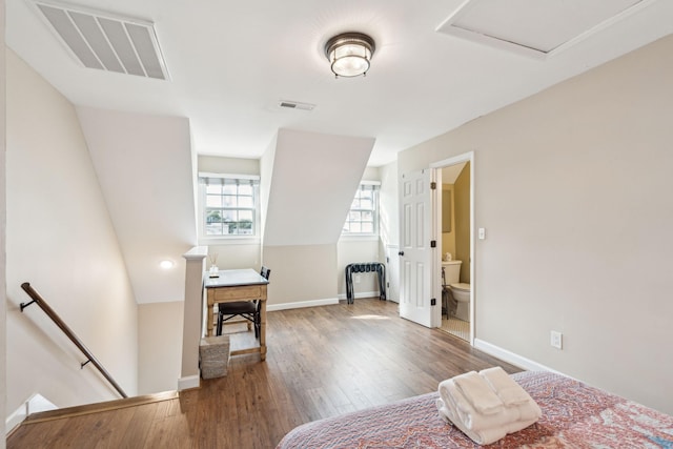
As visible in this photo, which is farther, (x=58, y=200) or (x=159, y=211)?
(x=159, y=211)

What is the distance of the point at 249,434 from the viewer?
1959 mm

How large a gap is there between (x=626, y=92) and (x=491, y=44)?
3.48 feet

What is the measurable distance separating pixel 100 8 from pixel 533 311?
3759mm

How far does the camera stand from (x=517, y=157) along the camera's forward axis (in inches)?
113

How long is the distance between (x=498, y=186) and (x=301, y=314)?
3.15 meters

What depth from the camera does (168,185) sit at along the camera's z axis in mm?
3611

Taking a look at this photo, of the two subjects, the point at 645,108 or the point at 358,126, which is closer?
the point at 645,108

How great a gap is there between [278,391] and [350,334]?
143 cm

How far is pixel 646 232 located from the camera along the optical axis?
80.8 inches

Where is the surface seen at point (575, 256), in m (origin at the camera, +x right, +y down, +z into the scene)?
(1.90, 0.25, 2.44)

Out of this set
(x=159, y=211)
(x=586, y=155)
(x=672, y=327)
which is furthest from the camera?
(x=159, y=211)

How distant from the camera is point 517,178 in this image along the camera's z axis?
288 centimetres

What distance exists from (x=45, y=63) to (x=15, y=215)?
43.7 inches

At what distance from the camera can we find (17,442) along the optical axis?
1829mm

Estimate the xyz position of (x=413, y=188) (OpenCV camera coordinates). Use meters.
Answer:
(1.06, -0.49, 4.23)

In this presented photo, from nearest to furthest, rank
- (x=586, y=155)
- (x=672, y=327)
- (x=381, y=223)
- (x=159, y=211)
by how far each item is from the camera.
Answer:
1. (x=672, y=327)
2. (x=586, y=155)
3. (x=159, y=211)
4. (x=381, y=223)

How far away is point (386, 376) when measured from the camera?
2.71 meters

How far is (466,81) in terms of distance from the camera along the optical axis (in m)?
2.49

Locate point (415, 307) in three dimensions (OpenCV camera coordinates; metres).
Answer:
(1.08, 1.13, 4.20)

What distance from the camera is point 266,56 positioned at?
214 cm

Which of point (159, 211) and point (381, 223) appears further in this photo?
point (381, 223)

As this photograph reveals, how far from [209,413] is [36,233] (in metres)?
1.83
